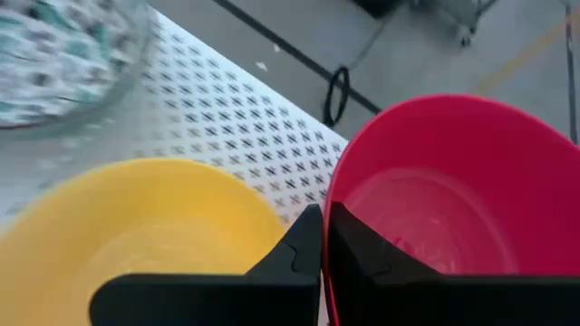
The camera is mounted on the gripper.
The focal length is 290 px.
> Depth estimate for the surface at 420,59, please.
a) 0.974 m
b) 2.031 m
b
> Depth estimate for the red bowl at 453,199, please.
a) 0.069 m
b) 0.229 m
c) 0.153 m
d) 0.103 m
c
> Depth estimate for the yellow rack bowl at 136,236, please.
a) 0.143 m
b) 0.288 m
a
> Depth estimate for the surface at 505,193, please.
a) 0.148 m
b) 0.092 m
a
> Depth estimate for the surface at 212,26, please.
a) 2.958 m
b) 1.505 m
b
